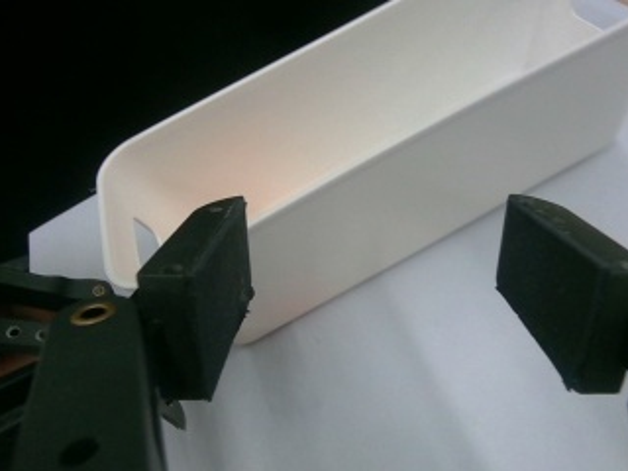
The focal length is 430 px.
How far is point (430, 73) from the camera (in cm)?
27.2
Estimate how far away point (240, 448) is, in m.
0.221
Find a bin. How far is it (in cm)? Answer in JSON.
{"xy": [438, 148], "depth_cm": 18.7}
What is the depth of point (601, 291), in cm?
7.1
